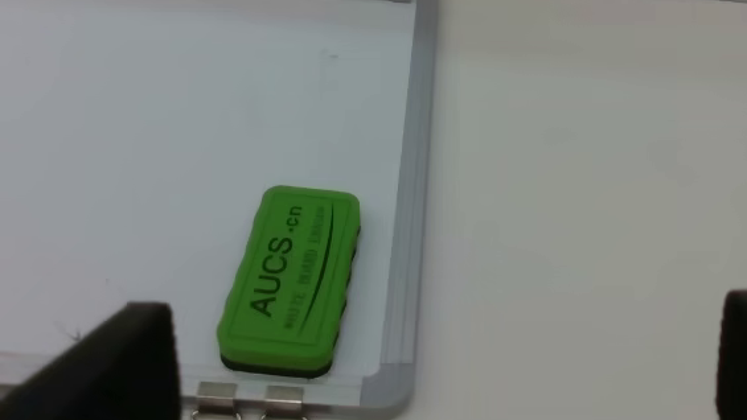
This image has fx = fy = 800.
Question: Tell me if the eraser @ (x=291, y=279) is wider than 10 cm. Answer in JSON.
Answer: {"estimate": false}

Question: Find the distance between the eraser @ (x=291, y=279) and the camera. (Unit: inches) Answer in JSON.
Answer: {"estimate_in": 16.7}

